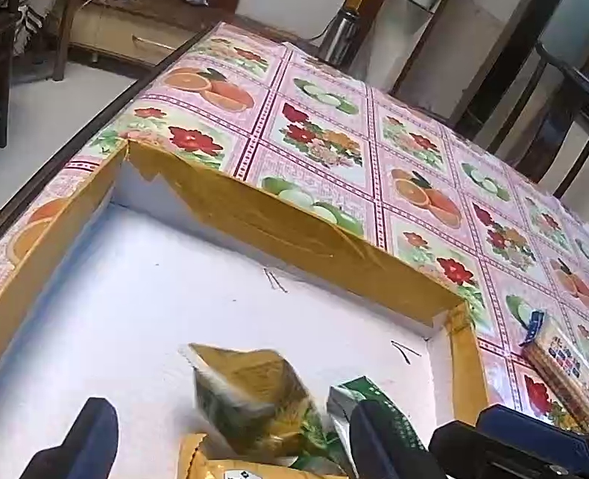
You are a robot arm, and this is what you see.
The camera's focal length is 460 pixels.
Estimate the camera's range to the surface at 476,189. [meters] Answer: About 0.540 m from the camera.
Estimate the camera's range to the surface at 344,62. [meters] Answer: About 2.134 m from the camera.
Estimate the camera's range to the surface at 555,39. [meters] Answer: About 1.668 m from the camera.
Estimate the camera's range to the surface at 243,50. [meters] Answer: About 0.525 m from the camera.
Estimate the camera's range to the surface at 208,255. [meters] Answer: About 0.249 m from the camera.
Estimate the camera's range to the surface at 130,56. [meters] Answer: About 1.888 m from the camera.
